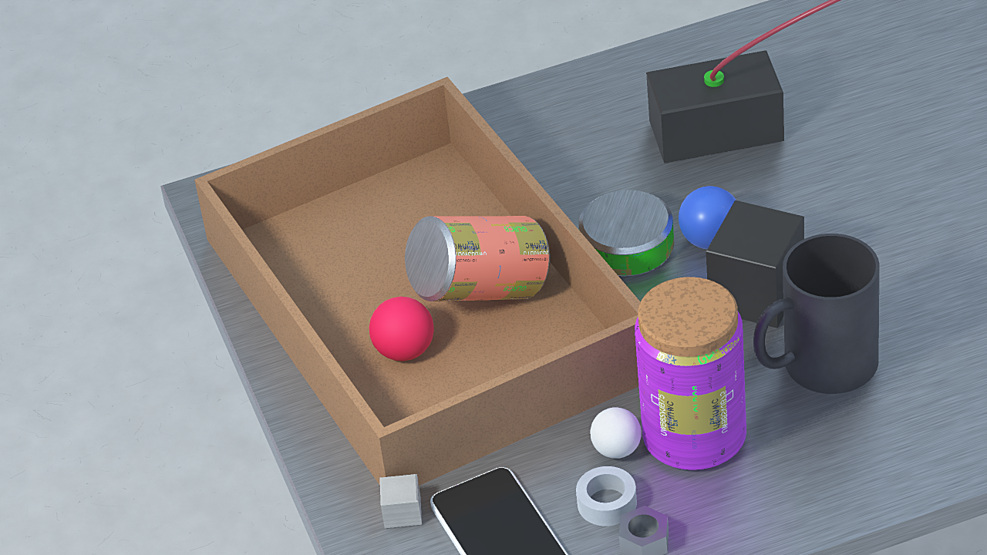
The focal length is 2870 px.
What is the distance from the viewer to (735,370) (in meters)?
2.339

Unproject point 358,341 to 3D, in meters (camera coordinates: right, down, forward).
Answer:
(-0.120, 0.057, 2.544)

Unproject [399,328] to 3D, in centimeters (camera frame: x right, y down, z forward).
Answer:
(-8.1, 4.4, 248.2)

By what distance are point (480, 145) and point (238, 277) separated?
0.254 metres

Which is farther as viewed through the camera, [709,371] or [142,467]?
[142,467]

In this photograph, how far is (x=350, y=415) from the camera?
2.419 metres

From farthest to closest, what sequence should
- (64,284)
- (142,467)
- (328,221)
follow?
1. (64,284)
2. (142,467)
3. (328,221)

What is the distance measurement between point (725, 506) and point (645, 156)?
1.461 ft

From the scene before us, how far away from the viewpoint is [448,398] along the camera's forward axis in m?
2.484

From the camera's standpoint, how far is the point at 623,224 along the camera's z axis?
2.577 m

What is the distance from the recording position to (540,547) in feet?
7.695

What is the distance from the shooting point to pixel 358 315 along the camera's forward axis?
256.8cm

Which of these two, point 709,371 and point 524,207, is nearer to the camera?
point 709,371

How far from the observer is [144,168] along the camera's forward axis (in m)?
3.689

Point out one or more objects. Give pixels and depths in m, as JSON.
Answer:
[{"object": "can", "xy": [629, 230], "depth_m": 2.570}]

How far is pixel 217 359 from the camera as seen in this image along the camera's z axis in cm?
342.6

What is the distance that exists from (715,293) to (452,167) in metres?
0.439

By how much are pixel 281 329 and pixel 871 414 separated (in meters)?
0.520
